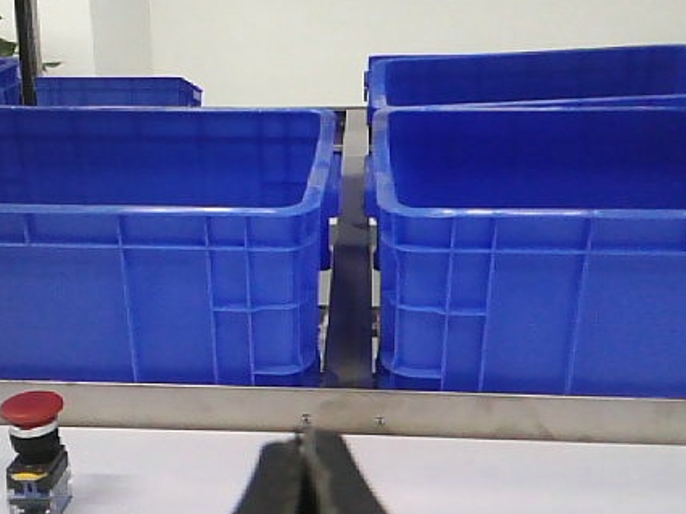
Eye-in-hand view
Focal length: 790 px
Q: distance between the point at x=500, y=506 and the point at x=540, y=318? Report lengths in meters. 0.138 meters
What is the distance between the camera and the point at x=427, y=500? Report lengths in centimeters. 51.8 centimeters
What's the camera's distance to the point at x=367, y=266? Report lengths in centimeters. 80.3 centimeters
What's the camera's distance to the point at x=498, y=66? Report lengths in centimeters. 109.9 centimeters
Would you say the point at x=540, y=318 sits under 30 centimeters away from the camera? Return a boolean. false
